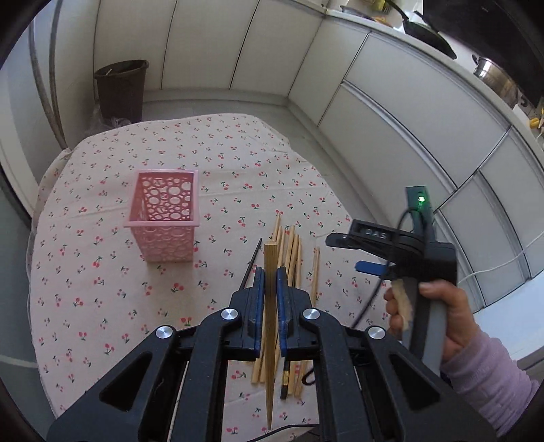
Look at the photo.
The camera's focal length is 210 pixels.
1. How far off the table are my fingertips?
About 152 mm.
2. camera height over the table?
About 272 mm.
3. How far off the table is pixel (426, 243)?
About 181 mm.
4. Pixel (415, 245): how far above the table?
About 175 mm.
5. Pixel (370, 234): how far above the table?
About 141 mm.
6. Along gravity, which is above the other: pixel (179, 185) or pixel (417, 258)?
Pixel (417, 258).
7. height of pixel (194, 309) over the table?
About 0 mm.
